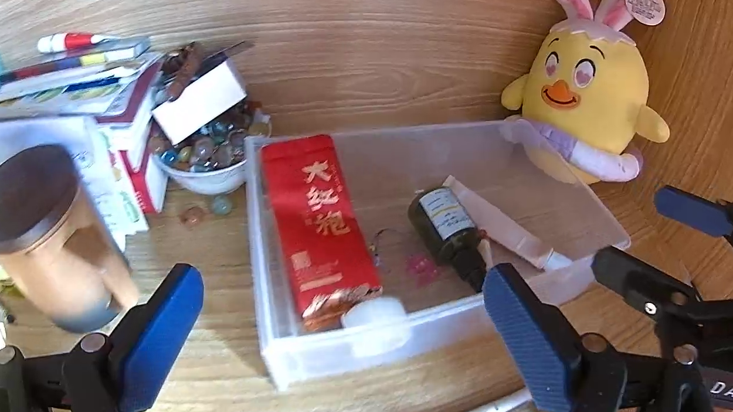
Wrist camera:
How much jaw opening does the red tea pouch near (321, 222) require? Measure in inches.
Just about 2.2 in.

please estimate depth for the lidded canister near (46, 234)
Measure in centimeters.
Its depth is about 14.2 cm.

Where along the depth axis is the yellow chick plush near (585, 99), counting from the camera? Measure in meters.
Maybe 0.287 m.

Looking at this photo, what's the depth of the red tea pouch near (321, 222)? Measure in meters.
Around 0.245 m.

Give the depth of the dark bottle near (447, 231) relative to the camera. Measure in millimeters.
Estimated at 248 mm.

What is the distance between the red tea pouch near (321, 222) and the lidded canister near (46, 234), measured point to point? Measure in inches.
Close to 7.0 in.

